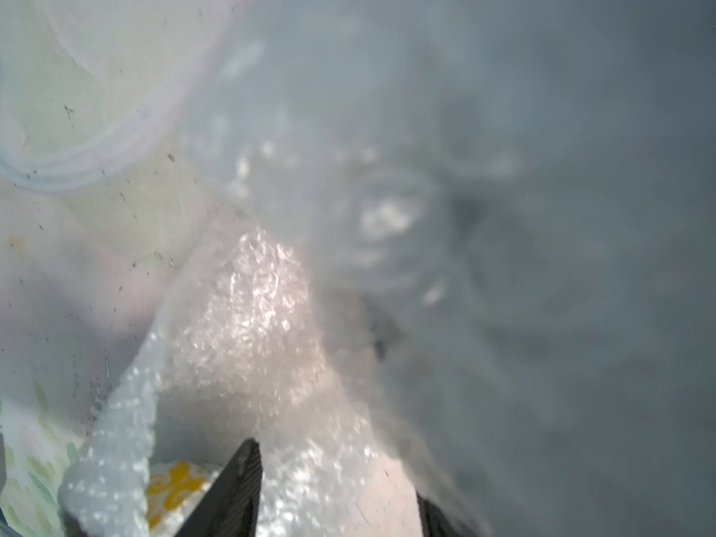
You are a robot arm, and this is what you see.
Input: Figure out whether the bubble wrap sheet @ x=231, y=372 lies left or right of the hand.
Output: left
Input: Is the bubble wrap sheet @ x=231, y=372 still farther away than 10 centimetres along the line the tool tip is pointing? Yes or no?
Output: no
